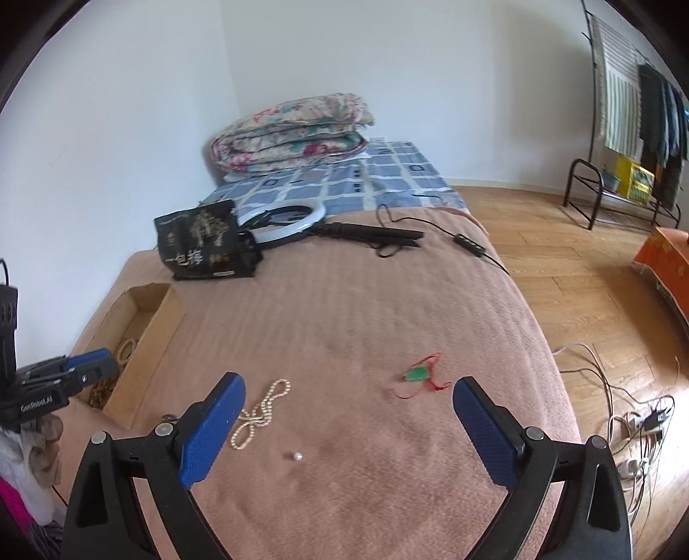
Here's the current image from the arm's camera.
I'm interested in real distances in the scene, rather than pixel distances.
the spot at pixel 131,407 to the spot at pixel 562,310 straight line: 1172 mm
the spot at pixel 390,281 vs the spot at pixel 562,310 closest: The spot at pixel 390,281
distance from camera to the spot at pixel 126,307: 416 mm
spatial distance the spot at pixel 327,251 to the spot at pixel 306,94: 1325 mm
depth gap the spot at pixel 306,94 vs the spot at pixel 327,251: 695 mm
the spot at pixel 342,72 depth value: 1108 mm
